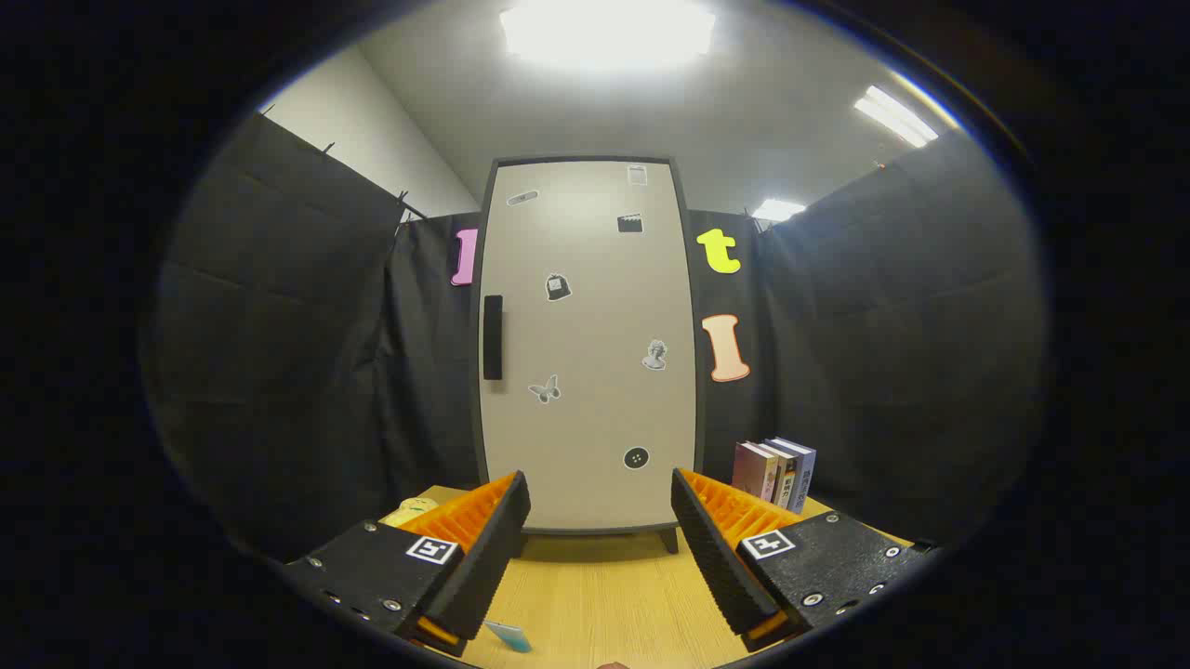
Question: Camera-to-tall pale cabinet range?
a. 242 mm b. 132 mm c. 815 mm d. 444 mm
Answer: d. 444 mm

Question: Let me know whether the tall pale cabinet exceeds 700 mm in width.
a. No b. Yes
Answer: a. No

Question: what is distance between the tall pale cabinet at [588, 344] and the dark vertical handle at [493, 336]
a. 30 mm b. 14 mm c. 65 mm d. 141 mm
Answer: d. 141 mm

